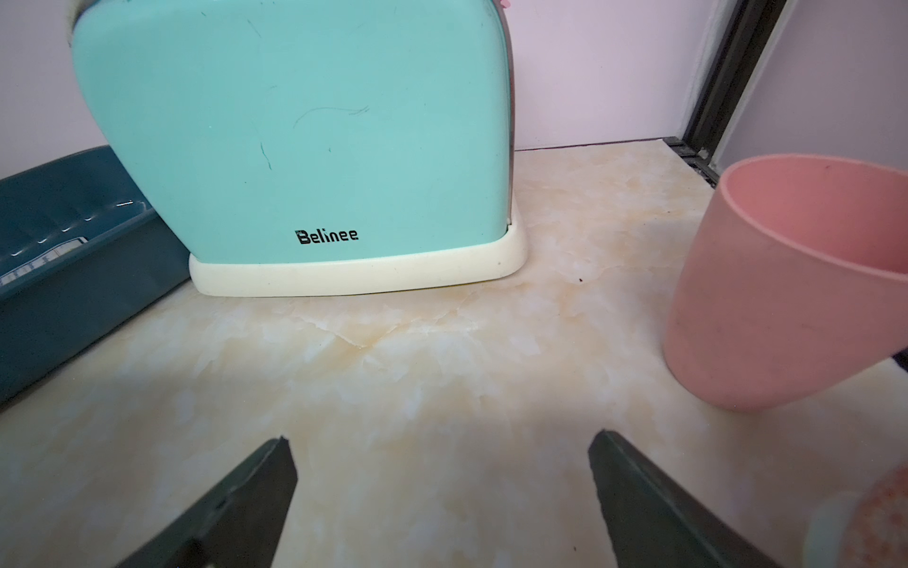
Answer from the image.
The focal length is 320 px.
If the photo were rotated 90 degrees clockwise, would the pink cup appear above or below the mint-green Belinee toaster?
below
A crop window is centered on the pink cup. To re-center it on the mint-green Belinee toaster, which way should it slide, left or right?
left
In a top-to-bottom list of what's in the photo, would the mint-green Belinee toaster be placed after the pink cup?
no
In a depth image where larger numbers mean farther from the camera, which would have the smaller value, the mint-green Belinee toaster or the pink cup?
the pink cup
Which of the pink cup or the mint-green Belinee toaster could the wrist camera touch with a longer straight move?
the mint-green Belinee toaster
